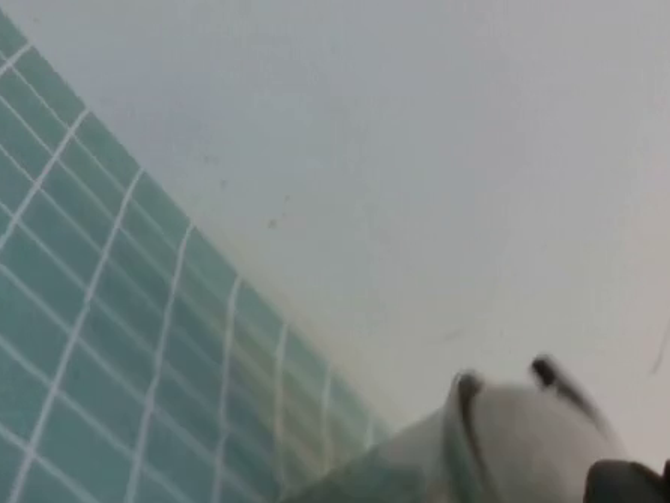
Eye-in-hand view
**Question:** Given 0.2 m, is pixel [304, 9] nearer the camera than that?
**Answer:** No.

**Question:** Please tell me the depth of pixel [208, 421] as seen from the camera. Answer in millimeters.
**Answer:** Approximately 311 mm.

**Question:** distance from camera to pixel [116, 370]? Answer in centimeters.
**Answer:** It's about 28.0 cm away.

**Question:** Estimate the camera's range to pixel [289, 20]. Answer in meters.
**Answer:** Approximately 0.380 m.

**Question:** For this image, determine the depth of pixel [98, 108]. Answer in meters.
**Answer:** It's 0.385 m away.

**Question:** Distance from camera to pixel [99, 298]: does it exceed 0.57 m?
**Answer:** No.

